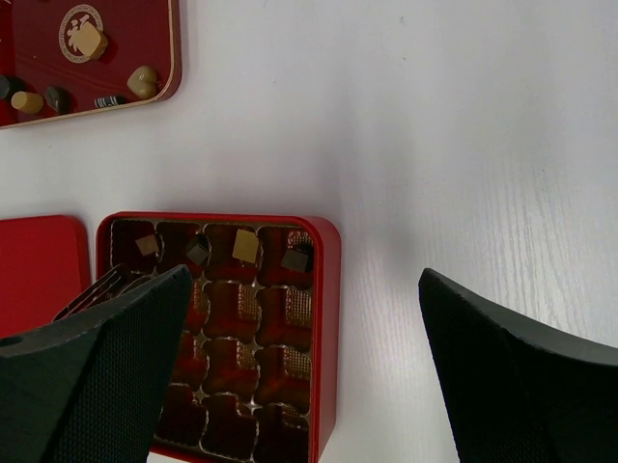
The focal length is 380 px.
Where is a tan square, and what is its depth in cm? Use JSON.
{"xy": [247, 243], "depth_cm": 29.3}
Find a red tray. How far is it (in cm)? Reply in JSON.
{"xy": [140, 28], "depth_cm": 34.1}
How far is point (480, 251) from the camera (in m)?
0.263
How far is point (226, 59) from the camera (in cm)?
31.8
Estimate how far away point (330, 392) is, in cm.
27.9
